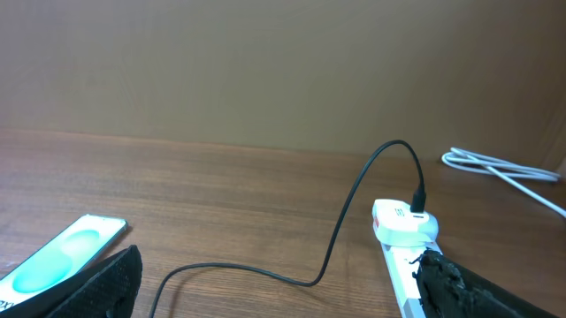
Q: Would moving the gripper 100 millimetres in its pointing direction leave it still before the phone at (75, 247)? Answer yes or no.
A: yes
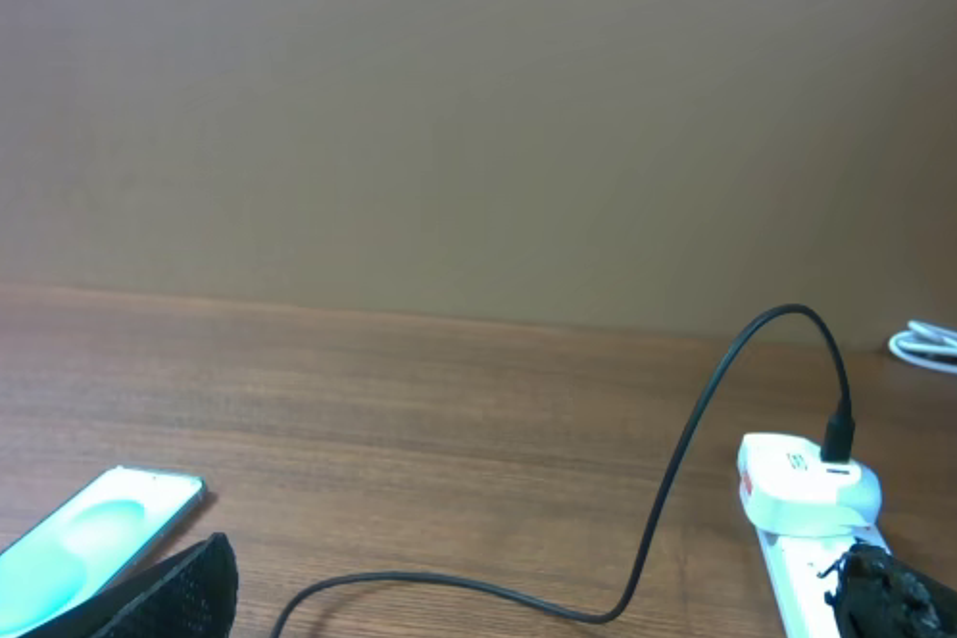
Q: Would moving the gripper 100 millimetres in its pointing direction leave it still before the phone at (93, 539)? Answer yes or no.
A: yes
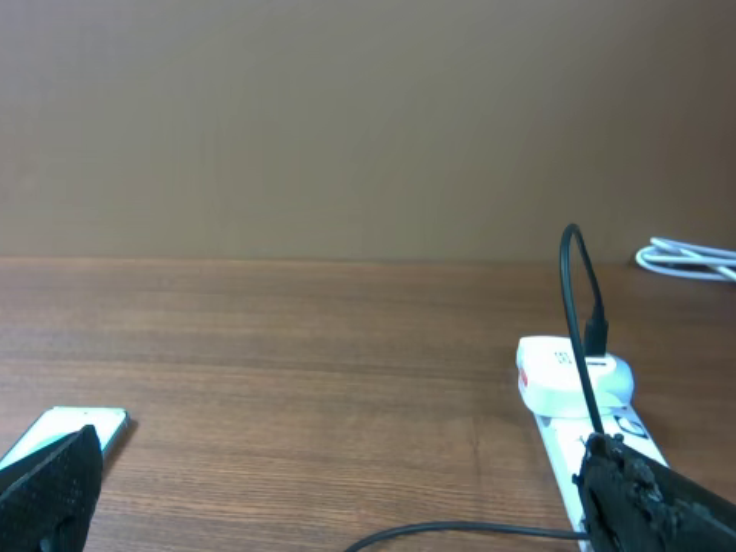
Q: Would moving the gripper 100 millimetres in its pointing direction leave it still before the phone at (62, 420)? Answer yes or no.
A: yes
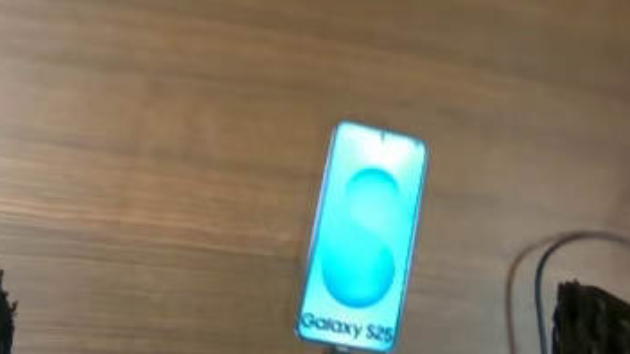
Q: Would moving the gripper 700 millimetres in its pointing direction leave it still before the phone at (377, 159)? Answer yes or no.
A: no
